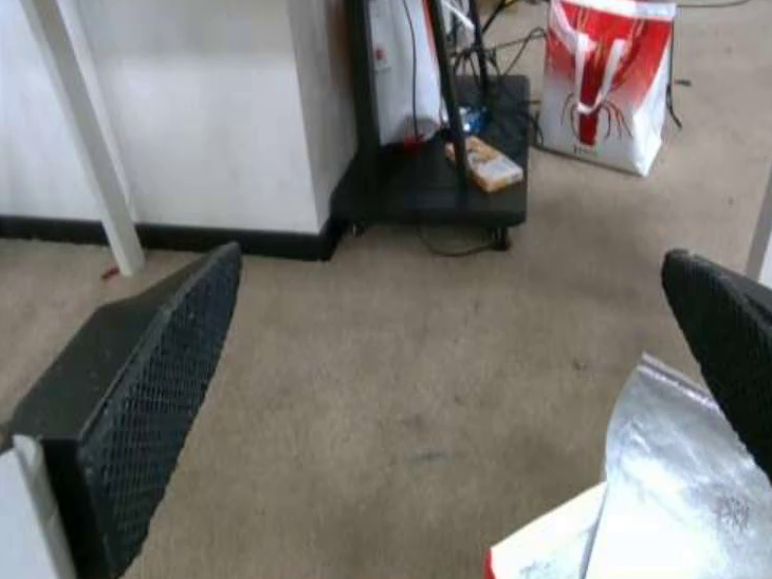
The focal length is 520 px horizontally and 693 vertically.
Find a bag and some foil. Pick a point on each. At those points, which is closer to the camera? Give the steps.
Bag: at (610, 41), depth ≈ 115.8 cm
Foil: at (695, 518), depth ≈ 38.1 cm
Depths: 38.1 < 115.8
Closer to the camera: foil
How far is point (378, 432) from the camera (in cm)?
75.3
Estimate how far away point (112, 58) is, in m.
0.986
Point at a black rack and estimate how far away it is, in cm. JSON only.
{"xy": [391, 184], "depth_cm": 112.6}
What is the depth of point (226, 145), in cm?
101.3
